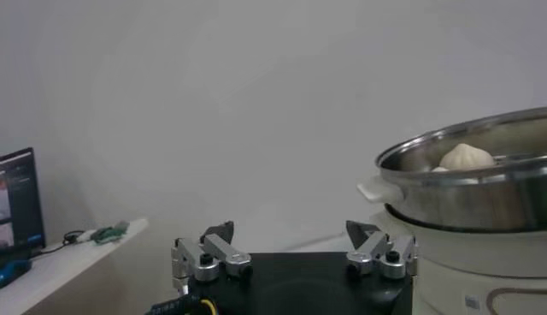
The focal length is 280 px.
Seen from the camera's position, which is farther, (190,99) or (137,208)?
(137,208)

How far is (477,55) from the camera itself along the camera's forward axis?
2.098 feet

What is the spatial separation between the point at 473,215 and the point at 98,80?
2.790 ft

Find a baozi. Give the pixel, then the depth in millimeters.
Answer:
(466, 157), 447 millimeters

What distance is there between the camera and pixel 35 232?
2.225ft

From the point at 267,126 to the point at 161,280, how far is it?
54.5cm

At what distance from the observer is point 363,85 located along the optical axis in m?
0.676

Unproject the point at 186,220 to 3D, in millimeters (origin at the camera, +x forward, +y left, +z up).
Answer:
(781, 241, -161)

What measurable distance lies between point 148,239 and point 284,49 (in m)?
0.635

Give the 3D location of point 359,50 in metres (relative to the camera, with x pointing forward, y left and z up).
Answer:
(0.664, -0.203, 0.262)

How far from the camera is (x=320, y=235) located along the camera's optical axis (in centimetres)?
75.6

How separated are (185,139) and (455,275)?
63.5cm

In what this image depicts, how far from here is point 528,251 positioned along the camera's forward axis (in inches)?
11.36

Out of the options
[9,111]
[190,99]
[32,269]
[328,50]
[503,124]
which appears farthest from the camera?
[9,111]

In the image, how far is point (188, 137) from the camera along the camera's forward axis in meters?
0.739

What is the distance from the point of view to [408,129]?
684 millimetres

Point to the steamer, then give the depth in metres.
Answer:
[479,193], 0.297 metres

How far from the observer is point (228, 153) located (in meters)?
0.737

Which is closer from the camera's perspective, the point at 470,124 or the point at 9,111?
the point at 470,124
